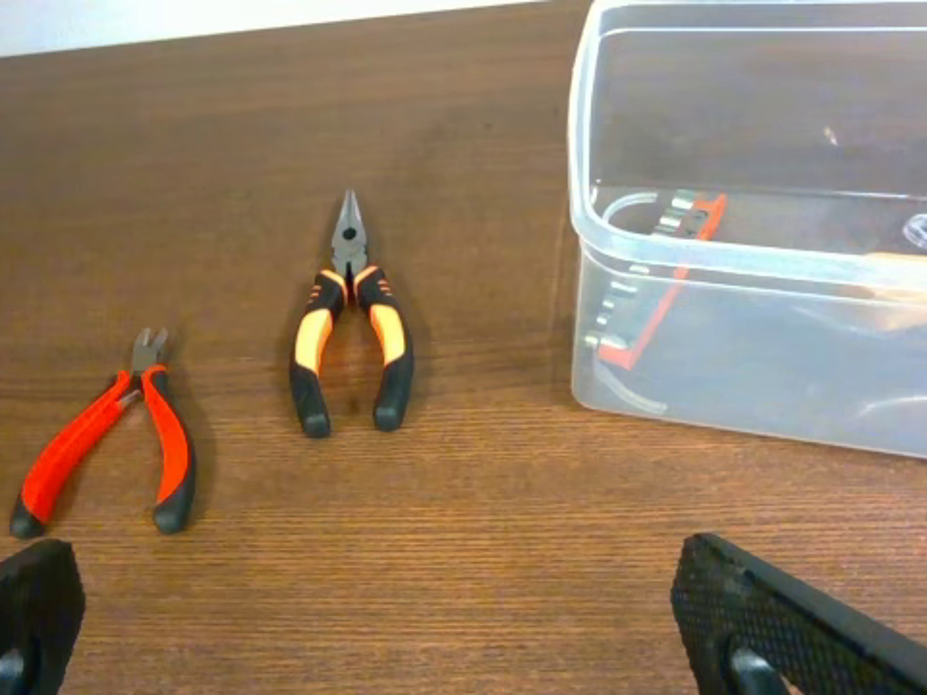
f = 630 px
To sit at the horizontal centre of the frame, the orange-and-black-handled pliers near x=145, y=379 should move right.
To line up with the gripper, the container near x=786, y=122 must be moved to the left in this image.
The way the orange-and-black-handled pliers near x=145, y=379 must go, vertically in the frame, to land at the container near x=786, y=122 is up.
